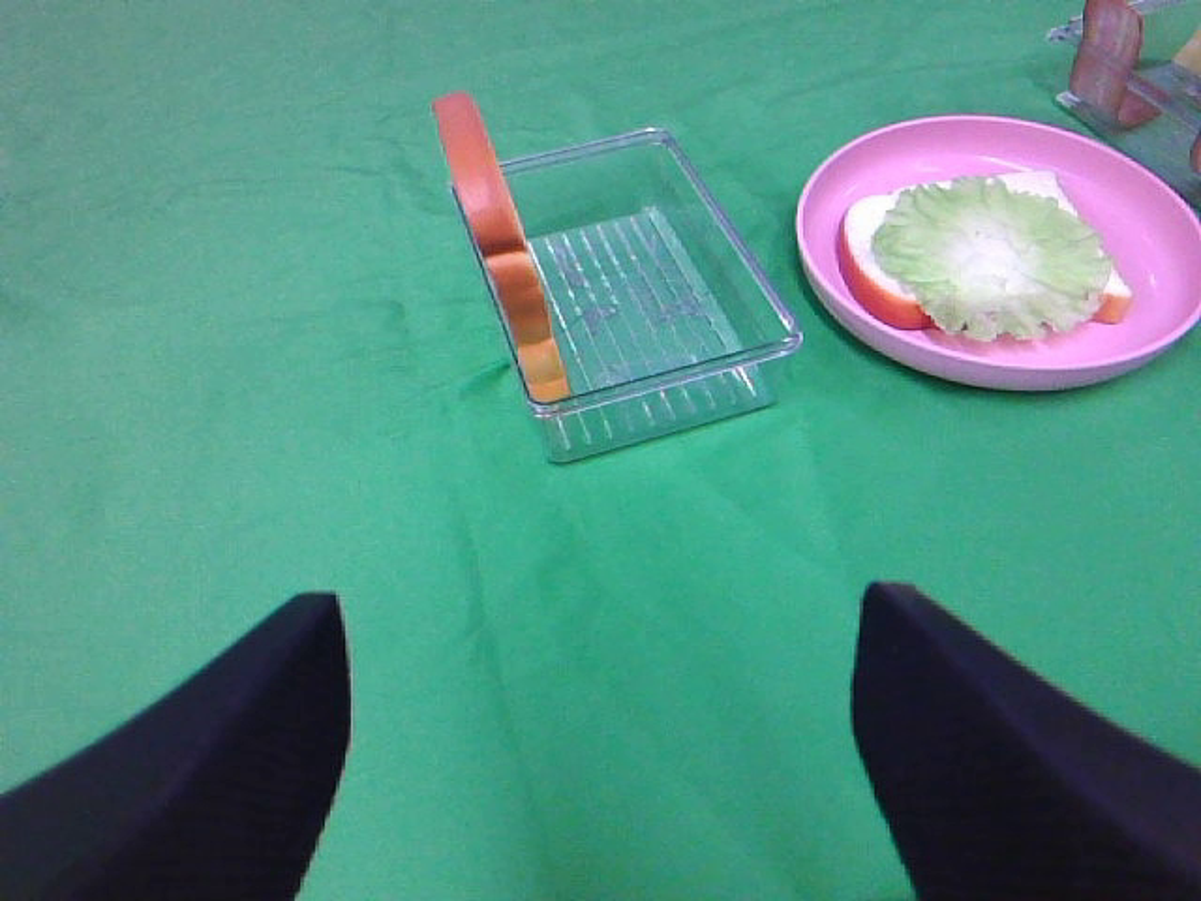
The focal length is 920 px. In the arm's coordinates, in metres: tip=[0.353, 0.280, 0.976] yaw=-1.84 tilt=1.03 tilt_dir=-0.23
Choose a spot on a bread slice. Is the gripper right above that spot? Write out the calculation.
Bread slice: pixel (882, 295)
Where the gripper would land: below the image
Offset right in the image ≈ 0.140 m
Offset up in the image ≈ 0.296 m
Image right, in the arm's axes = (cos(yaw), sin(yaw)) = (cos(-1.84), sin(-1.84)) = (-0.266, -0.964)
Image up, in the arm's axes = (-sin(yaw), cos(yaw)) = (0.964, -0.266)
Move = offset right · image right + offset up · image up = 0.140 · (-0.266, -0.964) + 0.296 · (0.964, -0.266) = (0.248, -0.214) m
Goal = tip + move = (0.353, 0.280) + (0.248, -0.214) = (0.601, 0.066) m
Length of the move = √(0.248² + (-0.214)²) = 0.328 m
Lined up (within 0.02 m)? 0.328 ≥ 0.02, so no
